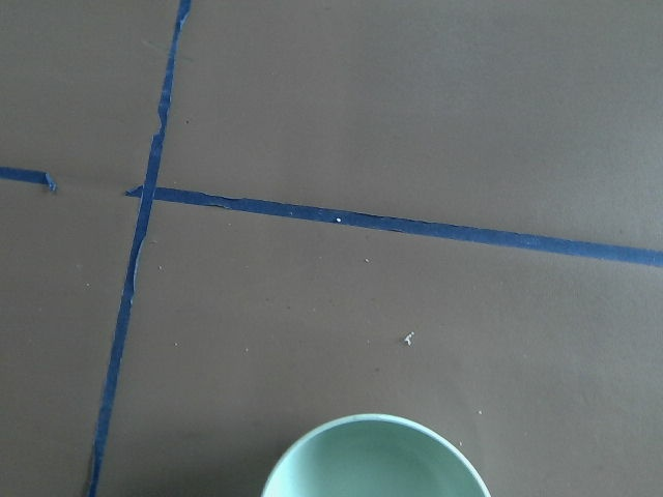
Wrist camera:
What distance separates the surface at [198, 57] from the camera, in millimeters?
Roughly 367 mm
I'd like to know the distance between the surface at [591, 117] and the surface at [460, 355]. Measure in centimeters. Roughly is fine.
Roughly 18 cm
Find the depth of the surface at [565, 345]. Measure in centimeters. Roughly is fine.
Roughly 31 cm
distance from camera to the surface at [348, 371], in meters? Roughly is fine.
Roughly 0.33 m
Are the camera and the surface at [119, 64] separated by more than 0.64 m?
No
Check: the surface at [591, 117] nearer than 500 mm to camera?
Yes
